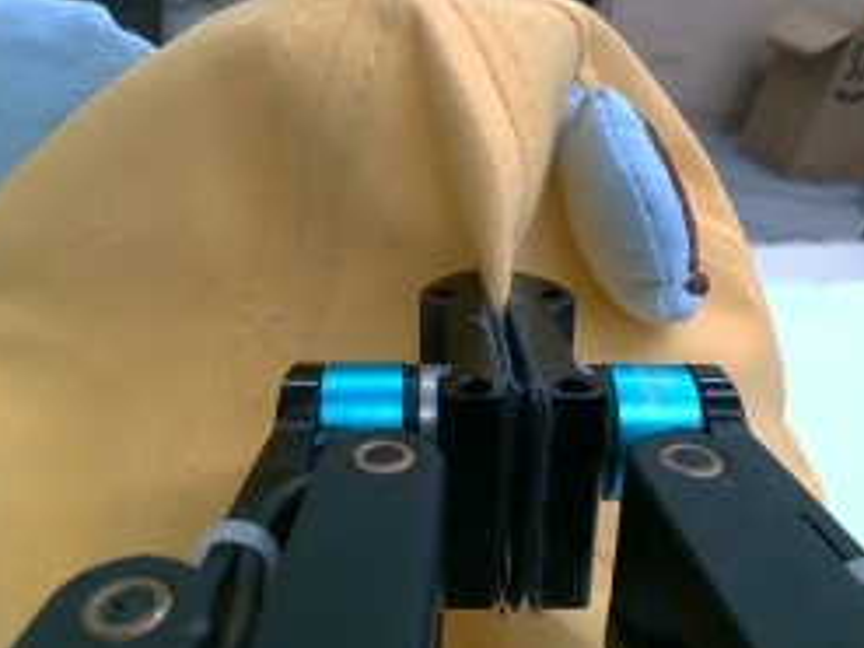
Q1. How long is the pale blue stuffed ear at its longest point? Use inches. A rough figure will do. Reply in plain English.
A1. The actual length of the pale blue stuffed ear is close to 2 inches.

Q2. Does the pale blue stuffed ear have a width larger than 1.7 inches?
A2. Nope

Q3. Find the depth of the pale blue stuffed ear. Use inches. A rough figure will do. Reply in plain English.
A3. Relative to the camera, the pale blue stuffed ear sits at a depth of 5 inches.

